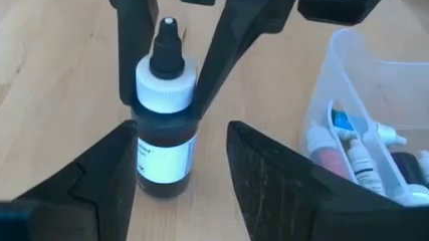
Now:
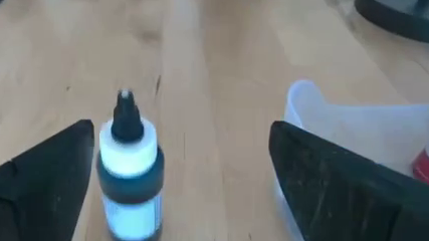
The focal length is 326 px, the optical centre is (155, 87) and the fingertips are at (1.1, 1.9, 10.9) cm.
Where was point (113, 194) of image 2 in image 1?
[145, 131]
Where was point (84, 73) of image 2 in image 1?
[108, 22]
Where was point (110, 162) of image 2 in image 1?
[145, 96]
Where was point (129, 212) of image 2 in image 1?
[159, 154]
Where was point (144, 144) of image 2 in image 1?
[182, 81]
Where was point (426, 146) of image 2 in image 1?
out of view
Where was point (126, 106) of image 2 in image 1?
[168, 35]
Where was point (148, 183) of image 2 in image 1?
[181, 126]
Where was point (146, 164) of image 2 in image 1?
[182, 102]
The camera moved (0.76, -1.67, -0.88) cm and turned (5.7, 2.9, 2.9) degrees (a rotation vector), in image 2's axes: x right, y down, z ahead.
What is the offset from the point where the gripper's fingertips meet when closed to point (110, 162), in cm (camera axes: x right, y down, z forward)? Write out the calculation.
Same point in image 1: (145, 96)
Lens distortion: small
With the camera's turn undone = (145, 96) rotated by (-5.7, -2.9, -2.9) degrees = (130, 130)
Disparity in y = 130 − 162 = -32 px
Pixels from centre = 130 − 87 = 43 px
Depth = (focal length × move down − pixels from centre × move ahead) / disparity = (326 × (-1.67) − 43 × (-0.88)) / (-32) = (-544.42 − (-37.84)) / (-32) = -506.58 / (-32) = 15.8 cm
Right of the camera = (x − centre x) × depth / focal length = (110 − 155) × 15.8 / 326 = -2.2 cm
Down from the camera = (y − centre y) × depth / focal length = (162 − 87) × 15.8 / 326 = 3.6 cm
From the fingertips = (right, down, depth) − fingertips = (-2.2, 3.6, 15.8) − (1.1, 1.9, 10.9) = (-3.3, 1.7, 4.9) cm
Between the fingers? no
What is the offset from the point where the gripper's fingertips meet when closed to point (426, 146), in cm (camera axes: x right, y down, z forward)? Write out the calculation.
Same point in image 1: out of view, so can't triangulate
Depth by eye ≈ 23.5 cm
Right of the camera ≈ 19.8 cm
Down from the camera ≈ 4.3 cm
From the fingertips = (right, down, depth) − fingertips = (19.8, 4.3, 23.5) − (1.1, 1.9, 10.9) = (18.7, 2.4, 12.6) cm
Between the fingers? no
